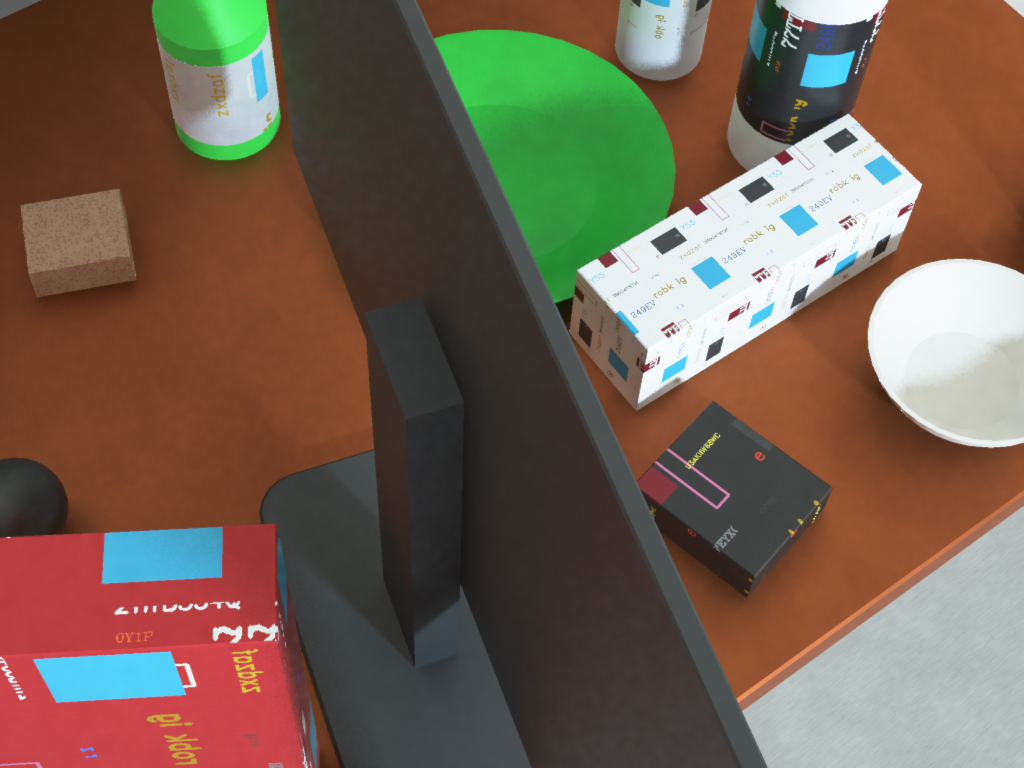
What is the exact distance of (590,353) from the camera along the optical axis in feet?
3.376

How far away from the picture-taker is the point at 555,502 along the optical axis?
58.6 centimetres

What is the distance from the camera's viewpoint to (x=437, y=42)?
3.707ft

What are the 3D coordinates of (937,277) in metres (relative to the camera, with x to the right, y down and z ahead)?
(0.261, -0.065, 1.035)

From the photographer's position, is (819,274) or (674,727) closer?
(674,727)

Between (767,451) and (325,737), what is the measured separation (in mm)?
297

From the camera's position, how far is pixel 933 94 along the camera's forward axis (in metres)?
1.153

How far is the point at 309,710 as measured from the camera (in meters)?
0.827

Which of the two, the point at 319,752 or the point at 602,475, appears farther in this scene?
the point at 319,752

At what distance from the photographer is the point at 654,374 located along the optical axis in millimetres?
988

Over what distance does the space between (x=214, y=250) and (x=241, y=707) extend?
43.3 cm

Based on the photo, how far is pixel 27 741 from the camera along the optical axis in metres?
0.714

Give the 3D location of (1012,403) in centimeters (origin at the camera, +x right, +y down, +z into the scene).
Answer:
(30.3, 1.2, 102.2)

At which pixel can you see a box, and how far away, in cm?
(731, 498), 95.4 cm

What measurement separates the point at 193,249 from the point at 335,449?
0.172m

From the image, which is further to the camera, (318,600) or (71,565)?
(318,600)

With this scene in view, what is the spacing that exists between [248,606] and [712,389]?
0.444 meters

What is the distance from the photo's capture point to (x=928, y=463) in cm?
100.3
